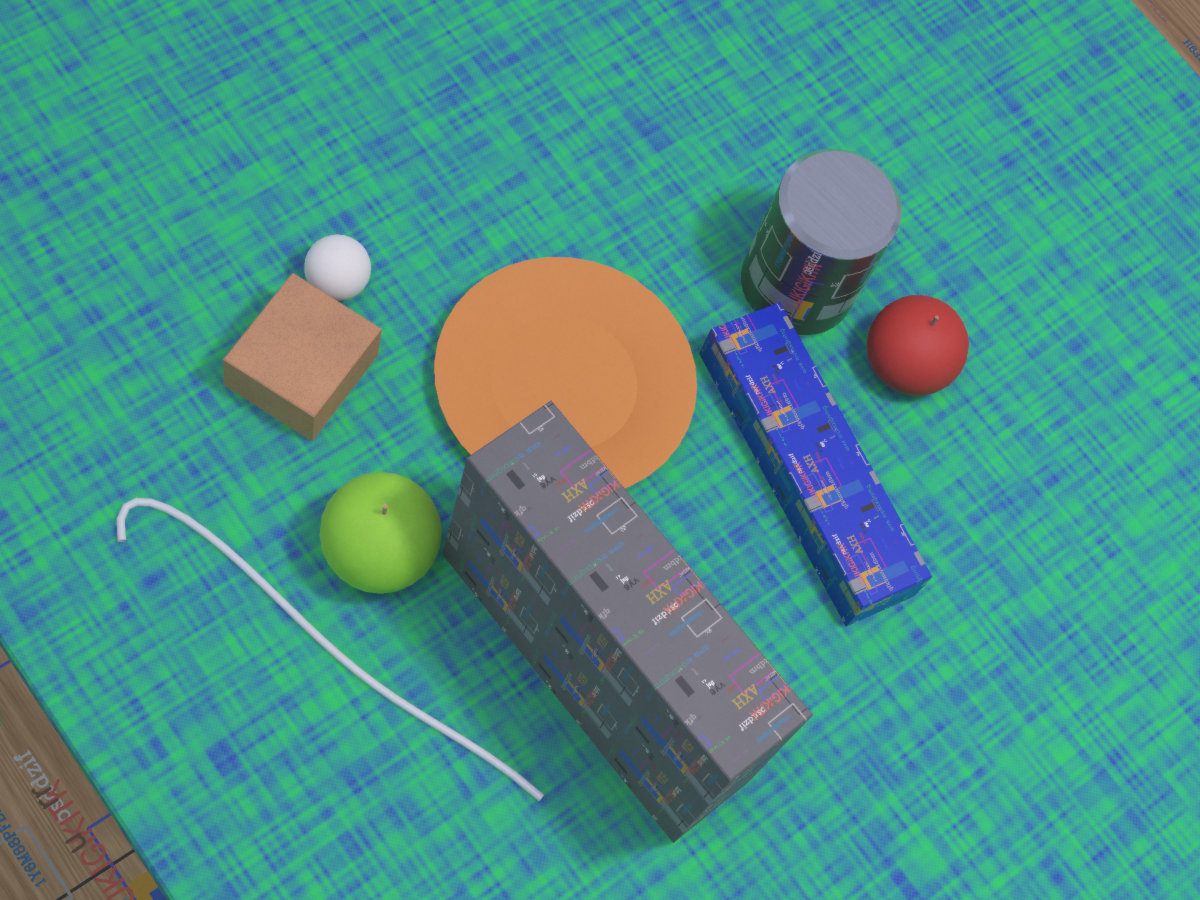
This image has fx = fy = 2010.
The box at (814, 464) is less than 870 mm from camera, true? (yes/no)
No.
How far would I have to move to get from the box at (814, 464) to the can at (821, 238) in a straight line? I need it in millimeters.
133
When you look at this photo, can you tell me which of the two, the spot at (1174, 72) or the spot at (826, 422), is positioned farther away from the camera that took it?
spot at (1174, 72)
what is distance of the can at (821, 238) to the camera
I need it in millimeters.
1162
